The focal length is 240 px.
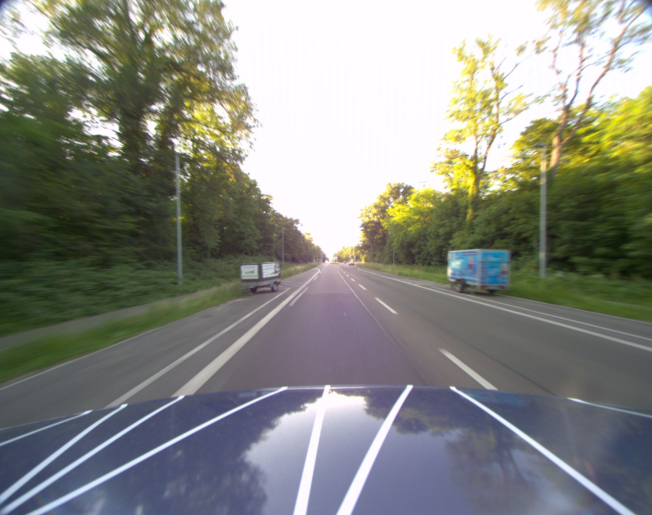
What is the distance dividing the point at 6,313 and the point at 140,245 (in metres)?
9.93

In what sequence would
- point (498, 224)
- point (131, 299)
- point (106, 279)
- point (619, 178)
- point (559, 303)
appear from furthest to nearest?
point (498, 224) → point (619, 178) → point (131, 299) → point (106, 279) → point (559, 303)

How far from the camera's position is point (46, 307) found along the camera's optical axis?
7.65 m

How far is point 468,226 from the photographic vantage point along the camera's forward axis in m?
24.9

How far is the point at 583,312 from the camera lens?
7885 millimetres

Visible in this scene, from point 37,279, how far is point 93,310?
5.89 ft

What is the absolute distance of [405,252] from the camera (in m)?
39.2

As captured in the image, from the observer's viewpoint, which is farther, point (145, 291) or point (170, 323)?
point (145, 291)

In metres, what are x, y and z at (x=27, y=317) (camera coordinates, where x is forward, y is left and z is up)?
(7.08, 8.65, -1.76)

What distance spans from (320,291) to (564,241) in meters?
15.7

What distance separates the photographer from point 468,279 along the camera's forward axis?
1132cm

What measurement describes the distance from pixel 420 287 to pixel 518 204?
11009mm

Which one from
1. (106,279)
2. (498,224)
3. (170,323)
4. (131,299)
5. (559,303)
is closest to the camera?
(170,323)

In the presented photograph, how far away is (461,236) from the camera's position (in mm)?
23278

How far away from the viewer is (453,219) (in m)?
28.0

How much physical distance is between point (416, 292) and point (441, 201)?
27782 millimetres

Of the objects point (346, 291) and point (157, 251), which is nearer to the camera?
point (346, 291)

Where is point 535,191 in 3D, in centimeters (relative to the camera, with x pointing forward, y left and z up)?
(1890, -1628, 514)

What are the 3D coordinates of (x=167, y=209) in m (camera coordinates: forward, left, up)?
(14.96, 9.62, 2.91)

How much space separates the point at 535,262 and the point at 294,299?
16.8 m

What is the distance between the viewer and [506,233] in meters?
20.4

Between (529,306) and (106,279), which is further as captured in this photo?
(106,279)

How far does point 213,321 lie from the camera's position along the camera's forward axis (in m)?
7.38
